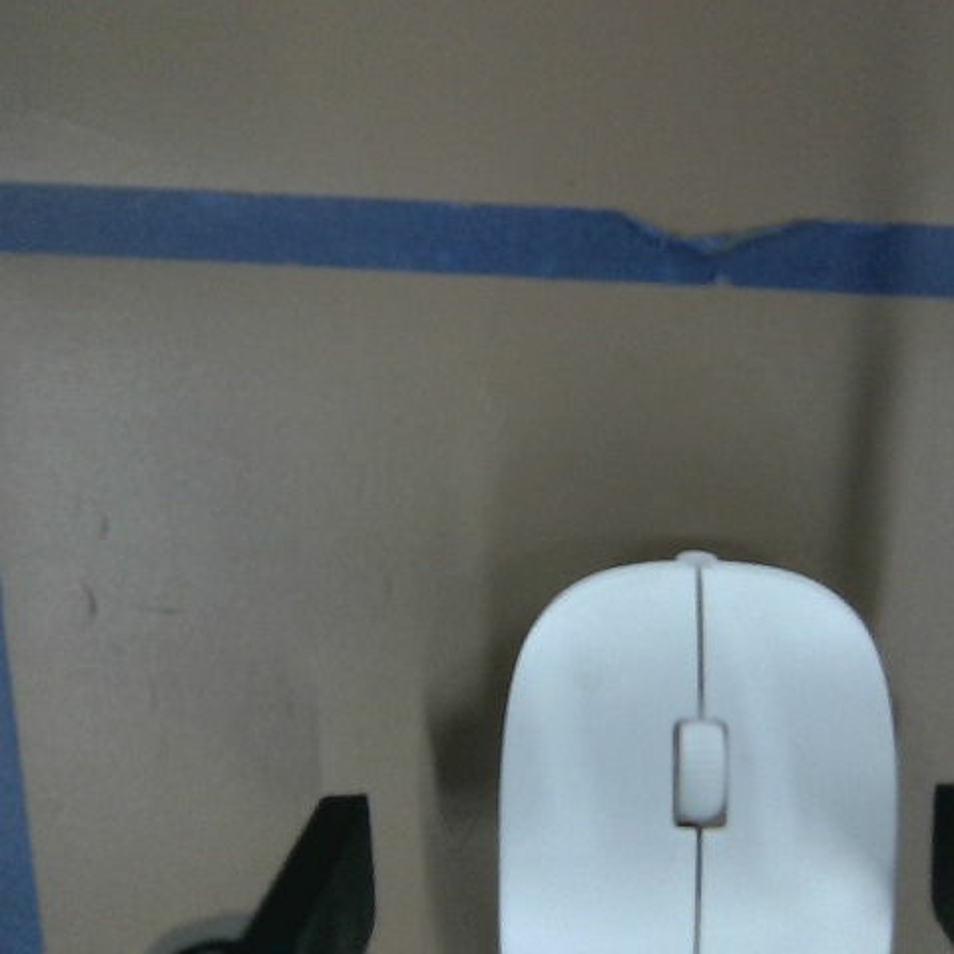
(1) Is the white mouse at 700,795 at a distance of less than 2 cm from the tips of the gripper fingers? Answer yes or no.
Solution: no
